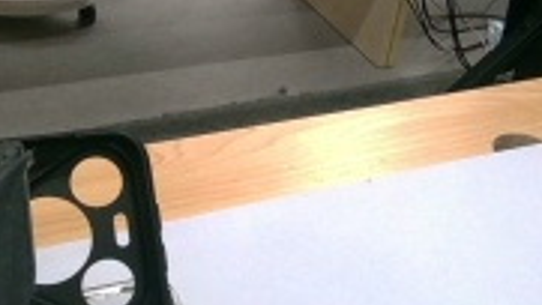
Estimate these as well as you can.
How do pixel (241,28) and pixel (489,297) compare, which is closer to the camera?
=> pixel (489,297)
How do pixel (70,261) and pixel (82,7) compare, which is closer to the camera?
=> pixel (70,261)
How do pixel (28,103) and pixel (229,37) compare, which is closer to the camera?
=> pixel (28,103)
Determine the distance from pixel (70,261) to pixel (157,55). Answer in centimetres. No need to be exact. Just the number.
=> 148
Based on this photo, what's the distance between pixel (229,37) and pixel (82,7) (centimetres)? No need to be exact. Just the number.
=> 43
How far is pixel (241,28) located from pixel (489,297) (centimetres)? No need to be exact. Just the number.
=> 166
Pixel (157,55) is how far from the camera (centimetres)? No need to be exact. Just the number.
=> 174
